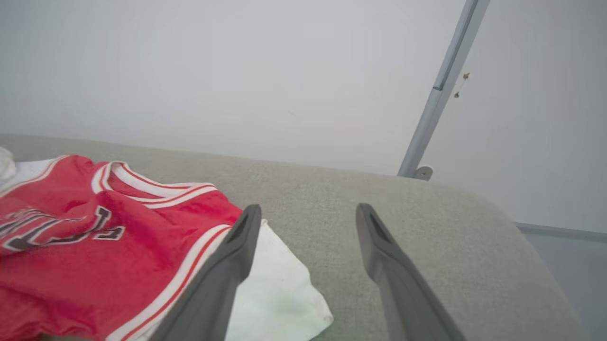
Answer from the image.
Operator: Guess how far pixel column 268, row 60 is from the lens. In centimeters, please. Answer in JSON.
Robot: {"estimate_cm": 40.2}
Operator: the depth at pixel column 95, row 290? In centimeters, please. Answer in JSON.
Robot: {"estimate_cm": 17.5}
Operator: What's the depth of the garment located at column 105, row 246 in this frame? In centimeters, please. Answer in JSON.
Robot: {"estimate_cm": 20.5}
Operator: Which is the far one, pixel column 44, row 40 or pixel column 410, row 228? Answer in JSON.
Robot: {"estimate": "pixel column 44, row 40"}
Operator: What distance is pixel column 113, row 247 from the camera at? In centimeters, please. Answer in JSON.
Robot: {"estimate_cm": 20.8}
